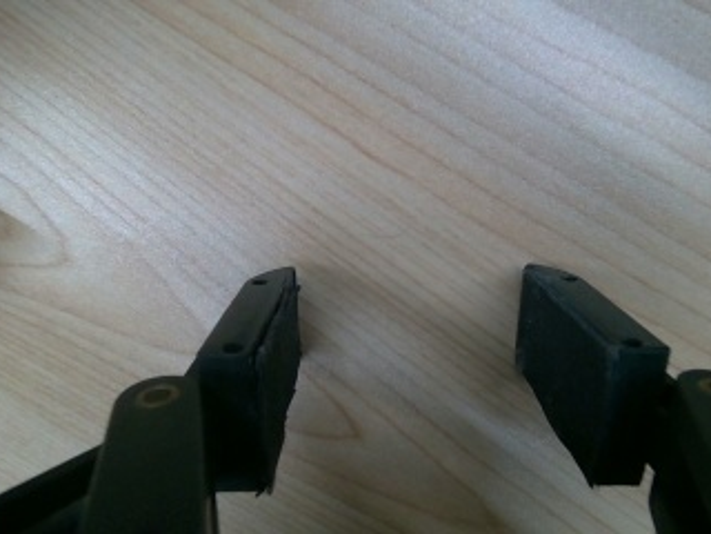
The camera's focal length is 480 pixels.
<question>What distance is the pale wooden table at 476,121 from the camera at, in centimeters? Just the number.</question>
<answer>10.0</answer>
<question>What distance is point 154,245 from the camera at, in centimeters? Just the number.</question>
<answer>10.7</answer>
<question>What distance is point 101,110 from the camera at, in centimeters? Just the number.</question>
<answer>10.3</answer>
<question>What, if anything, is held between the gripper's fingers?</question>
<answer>Nothing is held between the gripper's fingers.</answer>
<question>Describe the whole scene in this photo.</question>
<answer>Two dark gripper fingers reach in from the bottom of the view, spread apart with nothing between them. Beneath them is a light wooden surface with visible grain running diagonally. No separate objects can be clearly seen on the surface.</answer>
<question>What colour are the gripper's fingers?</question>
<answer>The gripper's fingers are black.</answer>
